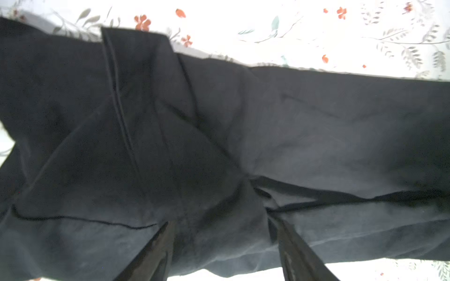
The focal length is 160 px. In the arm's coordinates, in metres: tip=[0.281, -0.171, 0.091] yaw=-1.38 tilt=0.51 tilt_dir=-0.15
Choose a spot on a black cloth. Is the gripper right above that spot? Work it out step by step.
Black cloth: at (153, 136)
Spot straight below the gripper: (215, 206)
Error right in the picture: about -0.050 m
Error up in the picture: about 0.056 m
Picture right, in the arm's axes = (cos(yaw), sin(yaw)) = (cos(-1.38), sin(-1.38)) = (0.190, -0.982)
Picture up, in the arm's axes = (-sin(yaw), cos(yaw)) = (0.982, 0.190)
Move = error right * picture right + error up * picture up = -0.050 * (0.190, -0.982) + 0.056 * (0.982, 0.190) = (0.045, 0.060) m
Goal = tip + move = (0.281, -0.171) + (0.045, 0.060) = (0.326, -0.111) m
Length of the move = sqrt(0.045^2 + 0.060^2) = 0.075 m
Lined up (within 0.02 m)? 0.075 >= 0.02, so no
